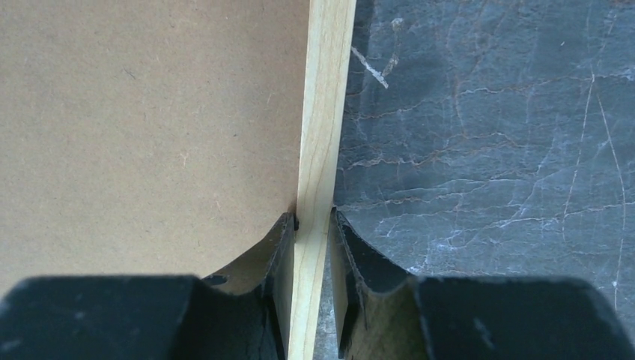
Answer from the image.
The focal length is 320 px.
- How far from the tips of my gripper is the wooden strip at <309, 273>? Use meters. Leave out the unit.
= 0.033
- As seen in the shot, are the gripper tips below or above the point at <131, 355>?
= above
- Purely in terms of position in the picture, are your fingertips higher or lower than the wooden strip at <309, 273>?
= higher
